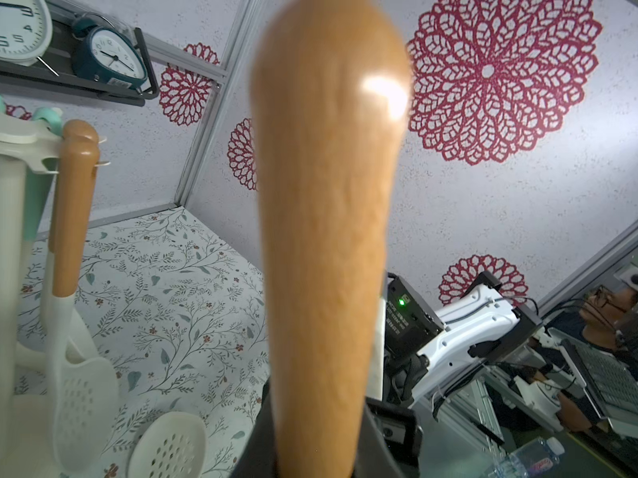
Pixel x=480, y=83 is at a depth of 593 mm.
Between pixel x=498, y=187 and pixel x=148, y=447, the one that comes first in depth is pixel x=148, y=447.
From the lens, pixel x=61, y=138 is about 183 mm away.
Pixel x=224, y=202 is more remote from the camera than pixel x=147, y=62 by 420 mm.
